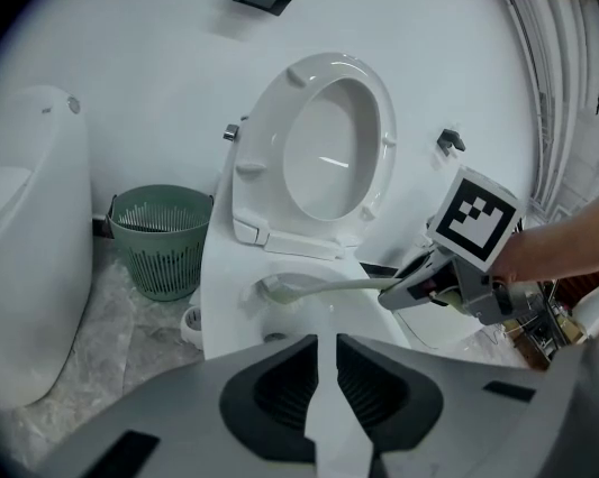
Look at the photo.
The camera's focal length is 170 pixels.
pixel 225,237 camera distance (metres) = 0.322
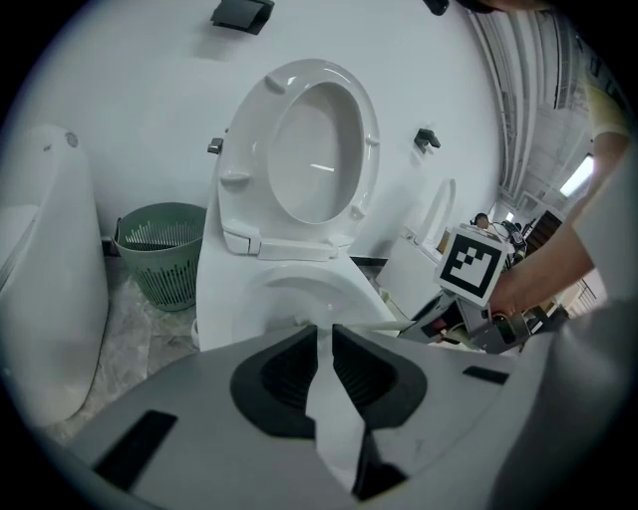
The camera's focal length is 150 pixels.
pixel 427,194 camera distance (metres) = 1.093
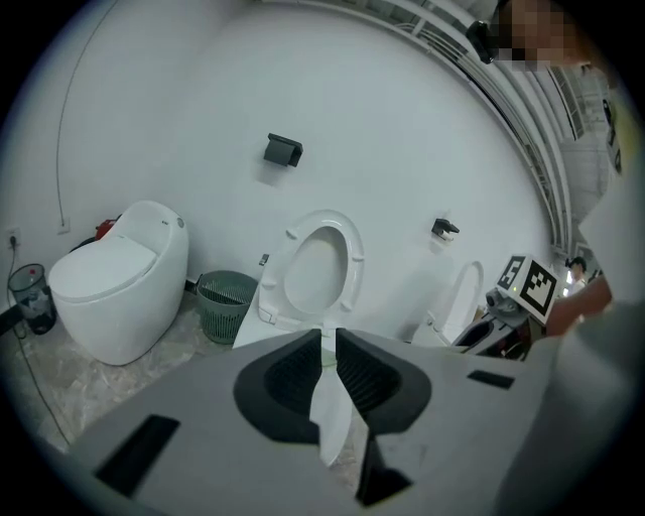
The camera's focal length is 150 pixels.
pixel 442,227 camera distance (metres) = 0.872
